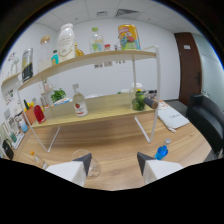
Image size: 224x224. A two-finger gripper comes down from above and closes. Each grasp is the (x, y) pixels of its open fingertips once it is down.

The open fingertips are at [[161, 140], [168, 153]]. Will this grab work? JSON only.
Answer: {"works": true}

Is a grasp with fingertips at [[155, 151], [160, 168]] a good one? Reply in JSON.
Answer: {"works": false, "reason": "misses"}

